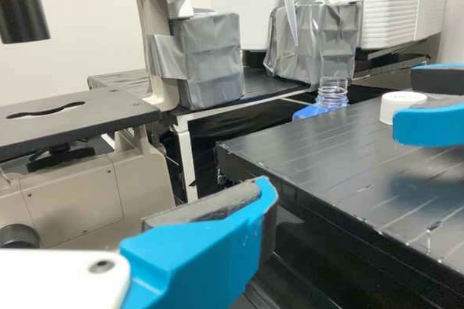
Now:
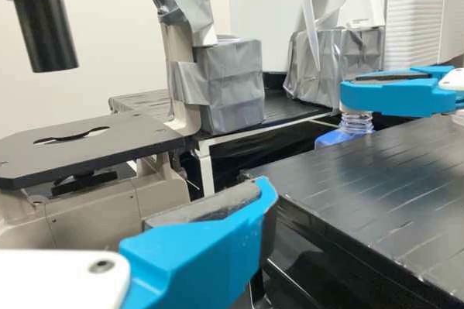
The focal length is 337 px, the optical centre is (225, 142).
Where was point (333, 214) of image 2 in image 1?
[303, 178]
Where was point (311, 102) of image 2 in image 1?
[290, 79]
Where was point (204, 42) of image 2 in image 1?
[179, 14]
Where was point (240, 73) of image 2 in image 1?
[218, 48]
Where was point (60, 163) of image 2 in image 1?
[33, 135]
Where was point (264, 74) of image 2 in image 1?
[244, 52]
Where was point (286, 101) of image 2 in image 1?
[266, 78]
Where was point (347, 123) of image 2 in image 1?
[323, 97]
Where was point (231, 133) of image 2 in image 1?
[209, 108]
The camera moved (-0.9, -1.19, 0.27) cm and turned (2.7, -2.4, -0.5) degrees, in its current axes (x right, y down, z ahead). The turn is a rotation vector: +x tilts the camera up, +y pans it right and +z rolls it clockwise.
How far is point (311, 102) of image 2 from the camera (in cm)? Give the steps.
Match in image 1: (290, 79)
Lens distortion: small
With the camera's turn undone = (290, 79) rotated by (-2.7, 2.4, 0.5) degrees = (305, 95)
Parallax in y = 95 - 102 = -7 px, too small to triangulate
Depth by eye ~ 54.8 cm
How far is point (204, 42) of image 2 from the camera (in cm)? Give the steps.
Match in image 1: (179, 14)
Lens distortion: small
With the camera's turn undone = (179, 14) rotated by (-2.7, 2.4, 0.5) degrees = (195, 32)
Parallax in y = 32 - 42 = -10 px
Pixels from centre = 32 - 142 = -110 px
Depth = (focal length * move down - pixels from centre * move ahead) / parallax = (337 * (-1.19) - (-110) * 0.27) / (-10) = (-401.03 - (-29.7)) / (-10) = -371.33 / (-10) = 37.1 cm
